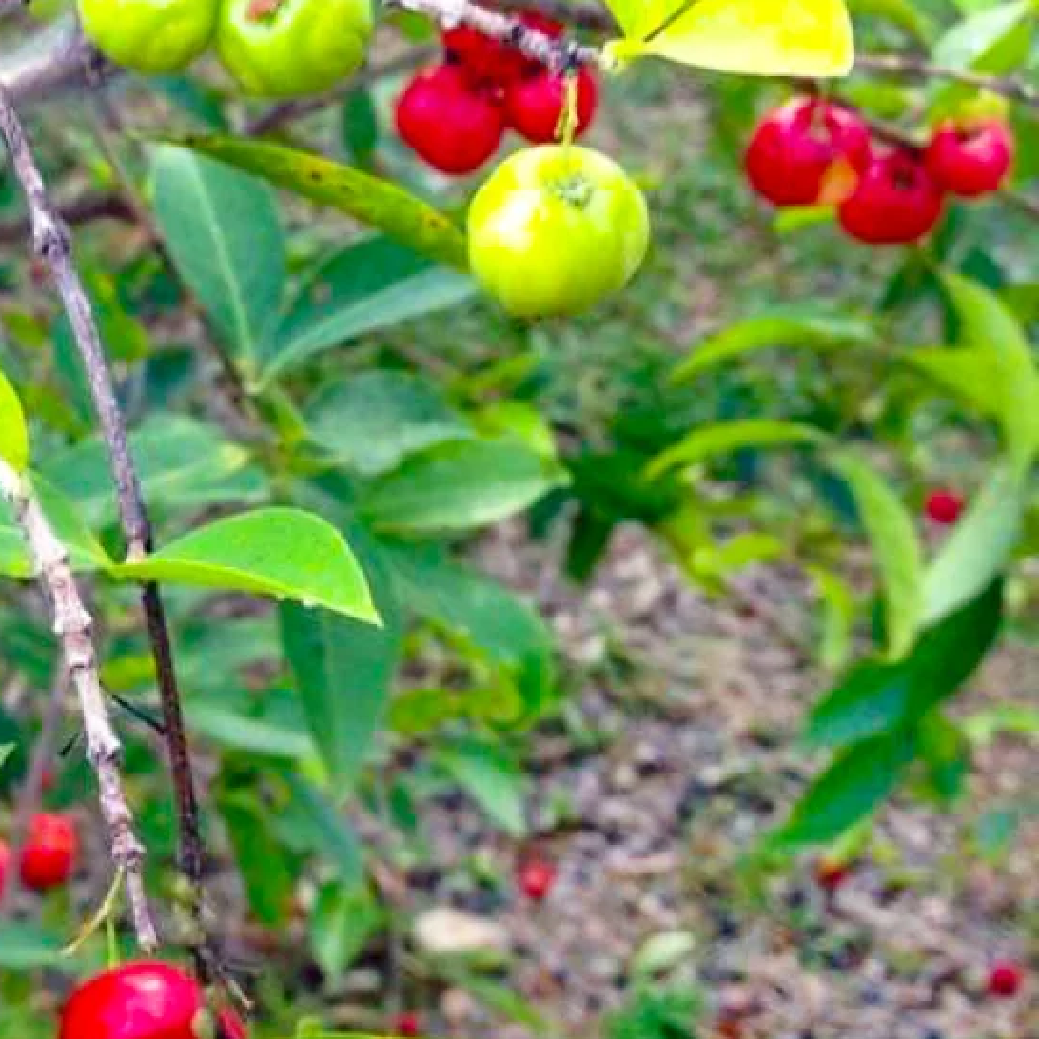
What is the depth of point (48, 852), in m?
0.646
